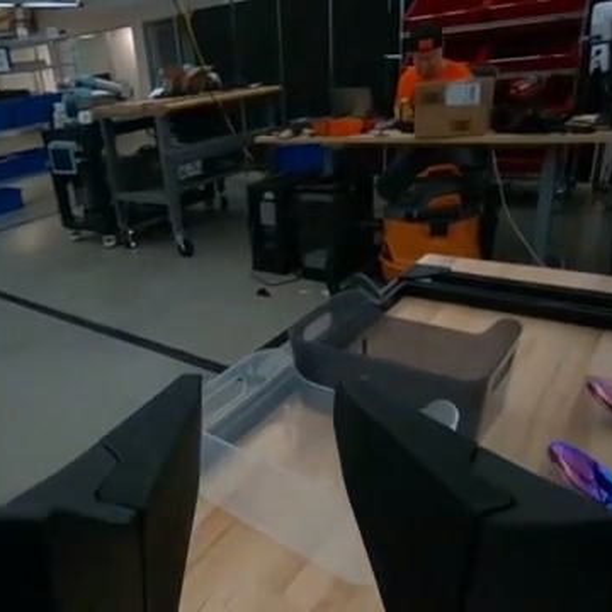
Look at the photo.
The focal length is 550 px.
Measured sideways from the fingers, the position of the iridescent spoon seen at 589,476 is 0.262 metres right.
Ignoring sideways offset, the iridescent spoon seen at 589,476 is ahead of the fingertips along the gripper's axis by 0.250 metres.
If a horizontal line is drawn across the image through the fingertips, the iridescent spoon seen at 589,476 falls below it.
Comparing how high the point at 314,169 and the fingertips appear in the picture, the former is higher.
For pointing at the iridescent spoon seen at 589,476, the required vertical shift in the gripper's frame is down.
